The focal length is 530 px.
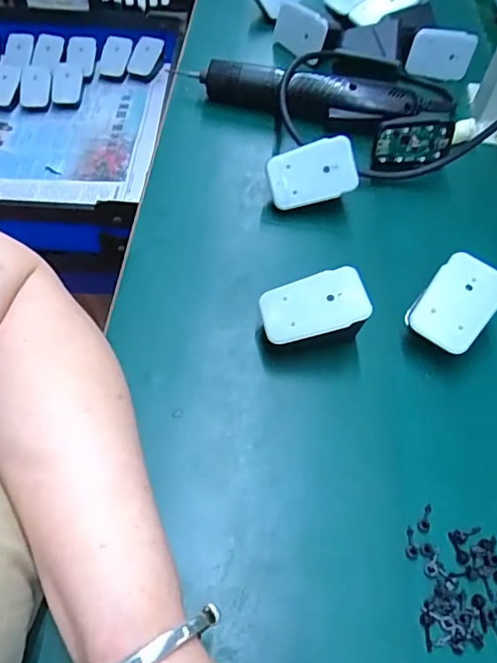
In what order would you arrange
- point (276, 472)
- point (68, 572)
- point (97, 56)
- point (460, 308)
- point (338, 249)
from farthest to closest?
point (97, 56) → point (338, 249) → point (460, 308) → point (276, 472) → point (68, 572)

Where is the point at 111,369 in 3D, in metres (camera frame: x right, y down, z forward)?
(-0.068, 0.019, 0.266)

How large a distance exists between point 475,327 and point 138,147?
562 millimetres

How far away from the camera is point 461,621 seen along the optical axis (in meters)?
0.283

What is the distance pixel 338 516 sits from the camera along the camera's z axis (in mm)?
310

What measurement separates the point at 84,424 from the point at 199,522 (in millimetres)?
108

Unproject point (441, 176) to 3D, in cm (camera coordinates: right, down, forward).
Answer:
(17.0, -13.7, 47.1)

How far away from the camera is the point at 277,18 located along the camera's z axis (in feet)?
1.896

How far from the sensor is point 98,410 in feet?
0.793

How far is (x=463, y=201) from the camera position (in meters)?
0.461

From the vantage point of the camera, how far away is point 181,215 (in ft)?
1.418

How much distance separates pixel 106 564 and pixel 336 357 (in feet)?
0.717

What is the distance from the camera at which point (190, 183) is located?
0.461m

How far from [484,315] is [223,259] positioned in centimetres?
18.9

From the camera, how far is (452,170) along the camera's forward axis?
1.559 ft

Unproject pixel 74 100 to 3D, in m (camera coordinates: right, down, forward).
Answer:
(-0.265, -0.351, 0.812)

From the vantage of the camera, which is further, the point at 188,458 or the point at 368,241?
the point at 368,241

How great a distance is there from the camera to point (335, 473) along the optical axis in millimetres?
325

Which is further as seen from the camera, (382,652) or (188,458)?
(188,458)

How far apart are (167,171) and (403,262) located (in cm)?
21.8

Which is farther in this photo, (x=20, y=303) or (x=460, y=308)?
(x=460, y=308)

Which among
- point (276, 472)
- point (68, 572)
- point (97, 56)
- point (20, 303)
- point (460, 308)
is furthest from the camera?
point (97, 56)

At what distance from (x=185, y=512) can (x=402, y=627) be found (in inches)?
5.14
